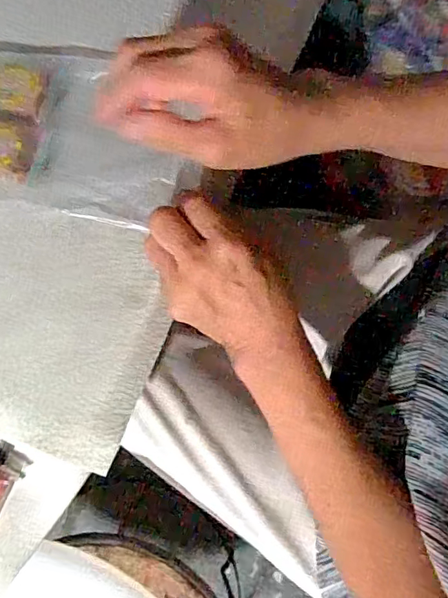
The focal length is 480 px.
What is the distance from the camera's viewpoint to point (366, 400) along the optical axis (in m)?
0.370

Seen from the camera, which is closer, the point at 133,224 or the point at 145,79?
the point at 145,79

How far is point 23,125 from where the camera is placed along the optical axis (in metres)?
0.352

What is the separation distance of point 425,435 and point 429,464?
0.019 meters

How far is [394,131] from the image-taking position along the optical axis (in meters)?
0.305

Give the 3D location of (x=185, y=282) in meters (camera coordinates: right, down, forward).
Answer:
(-0.026, -0.011, 0.307)

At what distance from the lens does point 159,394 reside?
0.389 metres

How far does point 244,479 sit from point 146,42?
314 mm

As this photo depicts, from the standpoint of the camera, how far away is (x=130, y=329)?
336 millimetres

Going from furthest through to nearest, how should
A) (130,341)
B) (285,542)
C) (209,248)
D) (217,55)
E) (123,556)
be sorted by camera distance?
(123,556) → (285,542) → (130,341) → (209,248) → (217,55)

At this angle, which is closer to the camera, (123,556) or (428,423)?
(428,423)

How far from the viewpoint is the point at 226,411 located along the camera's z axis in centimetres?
39.7

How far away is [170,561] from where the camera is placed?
48.9 cm

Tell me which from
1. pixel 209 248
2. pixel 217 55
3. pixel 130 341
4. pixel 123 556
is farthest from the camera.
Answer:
pixel 123 556

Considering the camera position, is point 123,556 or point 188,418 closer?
point 188,418

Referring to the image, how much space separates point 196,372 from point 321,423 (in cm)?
12.6

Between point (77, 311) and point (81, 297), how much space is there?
10 millimetres

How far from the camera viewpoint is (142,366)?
33.8 cm

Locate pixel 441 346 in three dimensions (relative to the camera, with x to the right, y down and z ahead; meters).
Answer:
(0.148, 0.033, 0.341)

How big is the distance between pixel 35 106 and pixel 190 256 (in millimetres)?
180

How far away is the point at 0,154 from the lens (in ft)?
1.129

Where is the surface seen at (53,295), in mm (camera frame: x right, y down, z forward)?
(-124, -3, 340)

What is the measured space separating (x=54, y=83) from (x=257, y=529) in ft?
1.268
